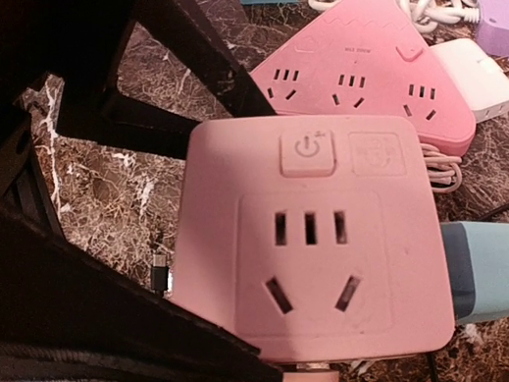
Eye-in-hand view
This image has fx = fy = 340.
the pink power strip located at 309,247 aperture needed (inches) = 2.3
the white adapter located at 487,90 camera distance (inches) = 7.1
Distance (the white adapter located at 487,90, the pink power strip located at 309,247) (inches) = 7.7
